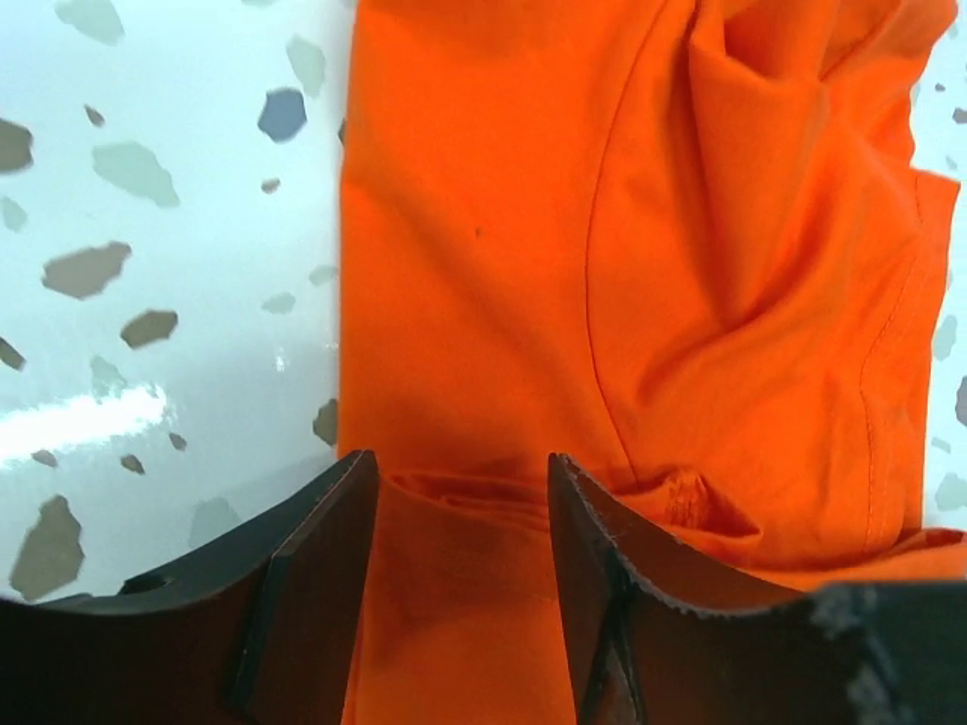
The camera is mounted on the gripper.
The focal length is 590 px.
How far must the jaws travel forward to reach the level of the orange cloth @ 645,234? Still 0.072 m.
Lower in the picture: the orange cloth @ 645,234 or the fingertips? The fingertips are lower in the picture.
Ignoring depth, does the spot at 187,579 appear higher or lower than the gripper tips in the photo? In the photo, the spot at 187,579 appears lower than the gripper tips.
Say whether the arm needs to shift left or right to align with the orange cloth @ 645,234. Should be right.
